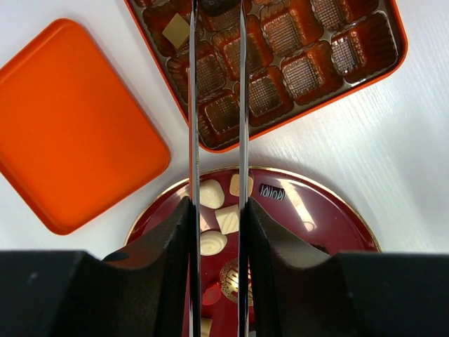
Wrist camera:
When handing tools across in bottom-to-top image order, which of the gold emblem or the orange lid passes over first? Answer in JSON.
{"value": "the gold emblem"}
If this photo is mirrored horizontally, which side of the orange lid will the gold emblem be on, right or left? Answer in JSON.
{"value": "left"}
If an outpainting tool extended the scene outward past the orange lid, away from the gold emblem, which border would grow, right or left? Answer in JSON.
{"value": "left"}
